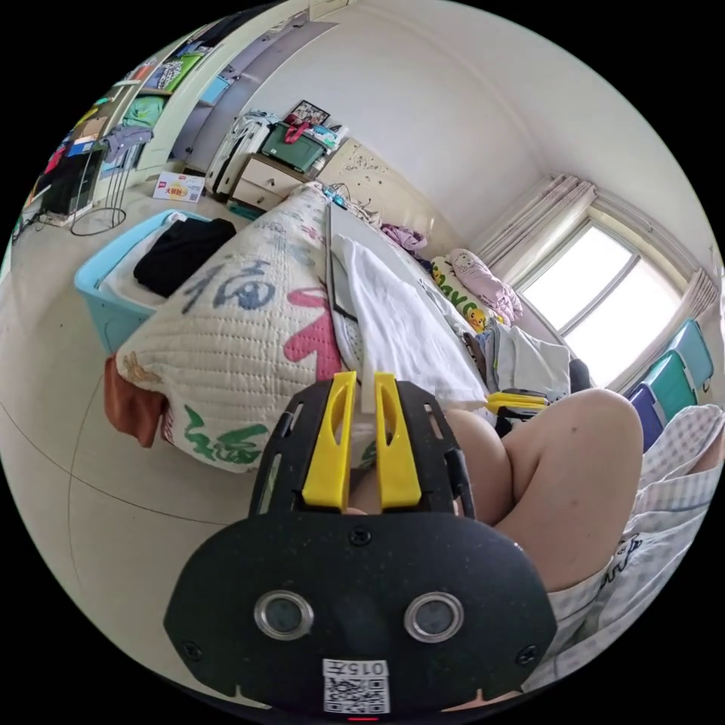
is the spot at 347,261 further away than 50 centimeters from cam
No.
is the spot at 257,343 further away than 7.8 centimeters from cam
Yes.
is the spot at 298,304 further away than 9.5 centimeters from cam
Yes.
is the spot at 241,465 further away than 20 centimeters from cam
Yes.
